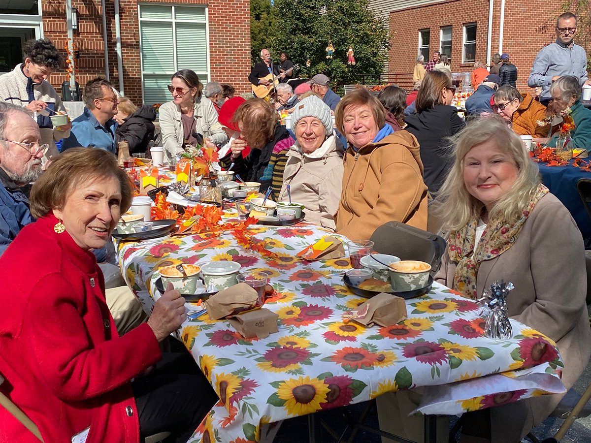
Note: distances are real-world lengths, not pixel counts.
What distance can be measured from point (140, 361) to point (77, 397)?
0.21 meters

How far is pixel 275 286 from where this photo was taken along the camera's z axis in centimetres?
210

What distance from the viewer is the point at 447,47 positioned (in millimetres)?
23844

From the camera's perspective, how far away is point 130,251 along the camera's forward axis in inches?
105

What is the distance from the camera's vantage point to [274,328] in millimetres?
1681

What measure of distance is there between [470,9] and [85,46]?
52.9ft

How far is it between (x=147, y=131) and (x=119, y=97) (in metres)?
1.50

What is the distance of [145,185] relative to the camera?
415 centimetres

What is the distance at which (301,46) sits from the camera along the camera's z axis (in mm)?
25734

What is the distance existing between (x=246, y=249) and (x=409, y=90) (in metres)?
23.4

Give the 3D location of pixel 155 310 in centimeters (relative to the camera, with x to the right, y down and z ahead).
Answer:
(-46, 29, 179)

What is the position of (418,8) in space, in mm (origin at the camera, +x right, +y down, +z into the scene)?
(5659, -9793, 24906)

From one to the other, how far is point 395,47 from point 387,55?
54cm

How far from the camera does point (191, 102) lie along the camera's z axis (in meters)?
7.16

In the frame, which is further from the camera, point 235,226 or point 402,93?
point 402,93

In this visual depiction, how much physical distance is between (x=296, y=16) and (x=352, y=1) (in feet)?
8.80

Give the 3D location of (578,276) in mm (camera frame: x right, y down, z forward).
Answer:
(1079, 211, 2066)

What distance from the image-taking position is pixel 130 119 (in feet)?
24.5

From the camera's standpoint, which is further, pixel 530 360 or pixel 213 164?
pixel 213 164

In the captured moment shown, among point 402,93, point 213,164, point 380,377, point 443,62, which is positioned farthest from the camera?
point 443,62

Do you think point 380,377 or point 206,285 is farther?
point 206,285

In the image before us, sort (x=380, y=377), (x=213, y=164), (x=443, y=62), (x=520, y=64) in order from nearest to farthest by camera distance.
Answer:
(x=380, y=377)
(x=213, y=164)
(x=443, y=62)
(x=520, y=64)

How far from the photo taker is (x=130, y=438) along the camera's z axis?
1.80 metres
